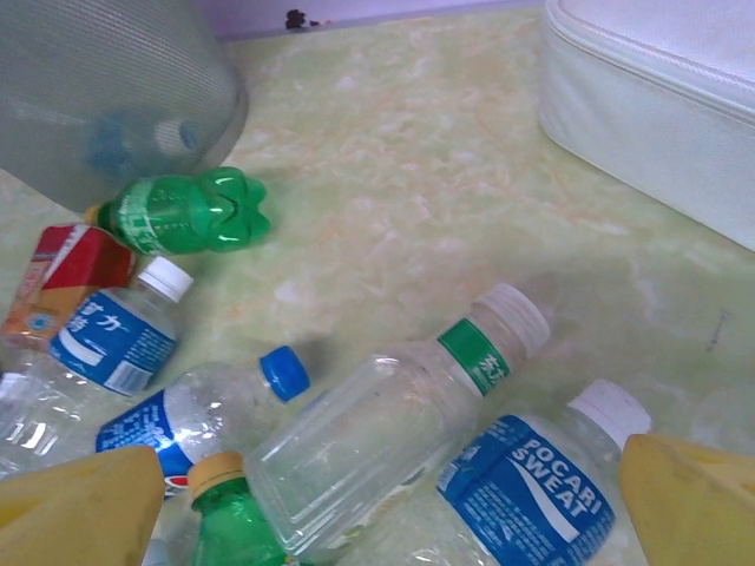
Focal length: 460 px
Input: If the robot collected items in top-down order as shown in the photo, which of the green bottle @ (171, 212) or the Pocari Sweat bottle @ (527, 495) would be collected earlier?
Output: The green bottle
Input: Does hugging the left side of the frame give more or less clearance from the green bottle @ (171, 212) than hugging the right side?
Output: Less
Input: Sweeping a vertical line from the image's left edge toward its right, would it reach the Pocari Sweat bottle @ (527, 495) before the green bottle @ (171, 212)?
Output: No
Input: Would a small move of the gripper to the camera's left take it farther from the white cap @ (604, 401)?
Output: Yes
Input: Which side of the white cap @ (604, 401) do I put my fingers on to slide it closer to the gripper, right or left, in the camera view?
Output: Right
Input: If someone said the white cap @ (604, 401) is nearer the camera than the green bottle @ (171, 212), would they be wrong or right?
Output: Right
